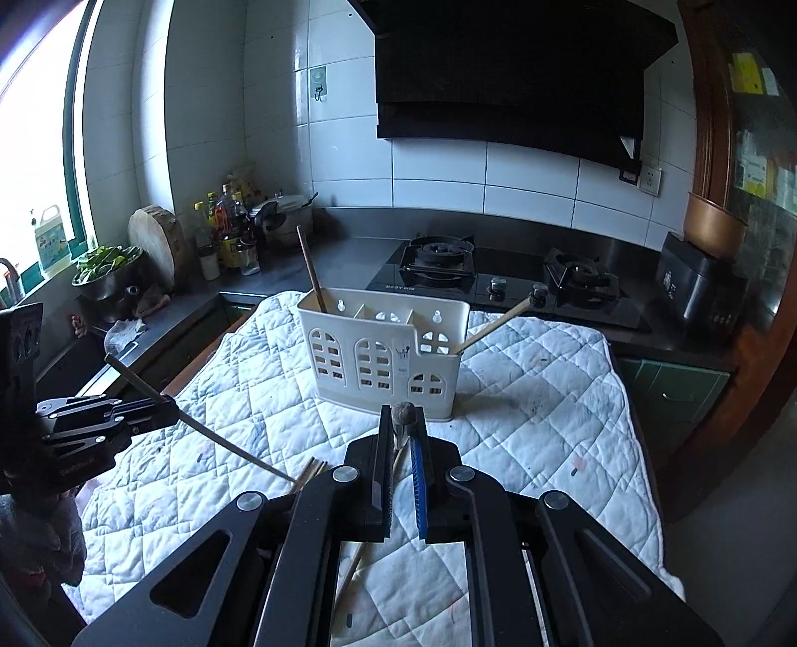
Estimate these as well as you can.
Would tapping the quilted cloth seen at (523, 408) from the left move it closer to the middle of the image? Answer: No
Which direction, left or right, would a camera pan that heads toward the quilted cloth seen at (523, 408)? Answer: Right
